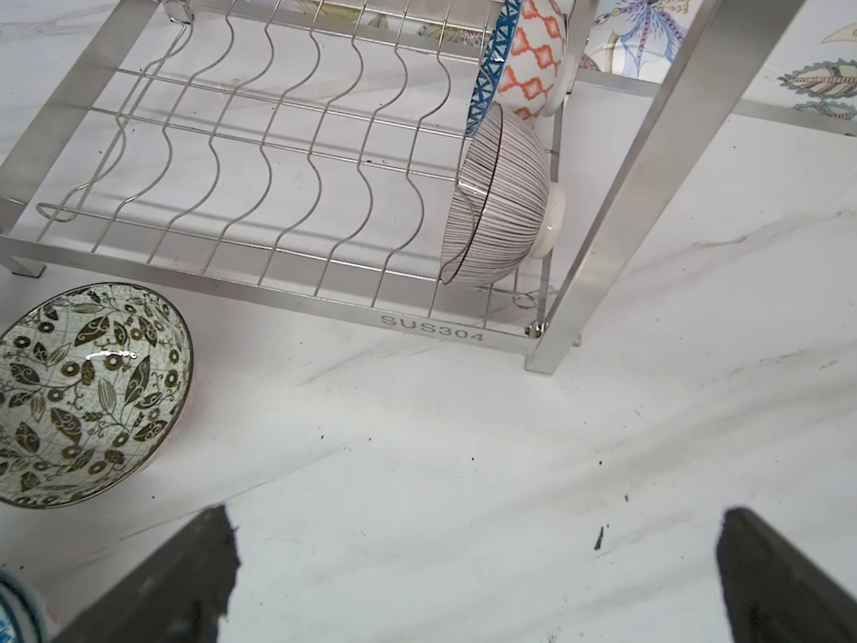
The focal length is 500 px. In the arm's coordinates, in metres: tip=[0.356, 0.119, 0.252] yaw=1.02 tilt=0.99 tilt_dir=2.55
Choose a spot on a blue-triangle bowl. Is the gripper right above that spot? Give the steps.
Blue-triangle bowl: pixel (522, 47)
Where the gripper would land: (441, 550)
Offset right in the picture: about 0.045 m
Offset up in the picture: about 0.266 m
Picture right, in the arm's axes = (cos(yaw), sin(yaw)) = (cos(1.02), sin(1.02)) = (0.523, 0.852)
Picture up, in the arm's axes = (-sin(yaw), cos(yaw)) = (-0.852, 0.523)
Move = offset right * picture right + offset up * picture up = 0.045 * (0.523, 0.852) + 0.266 * (-0.852, 0.523) = (-0.203, 0.177) m
Target = tip + move = (0.356, 0.119) + (-0.203, 0.177) = (0.153, 0.296) m
Length of the move = sqrt((-0.203)^2 + 0.177^2) = 0.269 m
Lined up (within 0.02 m)? 0.269 >= 0.02, so no
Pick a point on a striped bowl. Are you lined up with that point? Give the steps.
Striped bowl: pixel (502, 200)
Where the gripper would land: (441, 550)
Offset right in the picture: about 0.027 m
Offset up in the picture: about 0.153 m
Picture right, in the arm's axes = (cos(yaw), sin(yaw)) = (cos(1.02), sin(1.02)) = (0.523, 0.852)
Picture up, in the arm's axes = (-sin(yaw), cos(yaw)) = (-0.852, 0.523)
Move = offset right * picture right + offset up * picture up = 0.027 * (0.523, 0.852) + 0.153 * (-0.852, 0.523) = (-0.116, 0.103) m
Target = tip + move = (0.356, 0.119) + (-0.116, 0.103) = (0.240, 0.222) m
Length of the move = sqrt((-0.116)^2 + 0.103^2) = 0.155 m
Lined up (within 0.02 m)? 0.155 >= 0.02, so no
